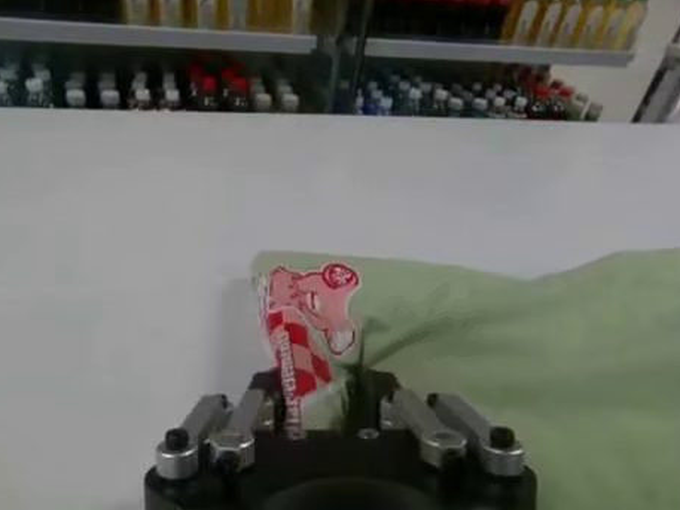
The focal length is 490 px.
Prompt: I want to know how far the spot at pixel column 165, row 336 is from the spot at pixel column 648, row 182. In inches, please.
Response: It's about 19.7 in.

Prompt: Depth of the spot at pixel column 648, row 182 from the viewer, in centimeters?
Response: I'd estimate 52.6 cm.

